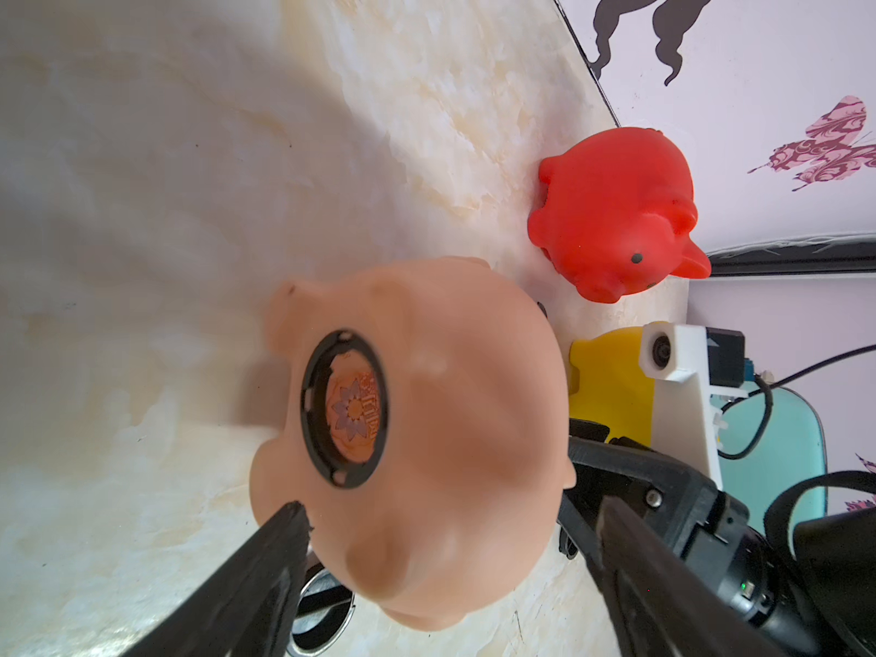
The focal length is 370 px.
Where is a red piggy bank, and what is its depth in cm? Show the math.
Position in the image: (611, 226)
Endpoints: (591, 137), (633, 293)
Apparent span = sqrt((633 - 591)**2 + (293 - 137)**2) = 162 px
Actual span ~ 10.9 cm
Depth = focal length * actual span / apparent span = 370 * 10.9 / 162 = 24.9 cm
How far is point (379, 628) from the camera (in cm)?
19.4
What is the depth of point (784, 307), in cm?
71.4
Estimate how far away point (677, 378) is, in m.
0.216
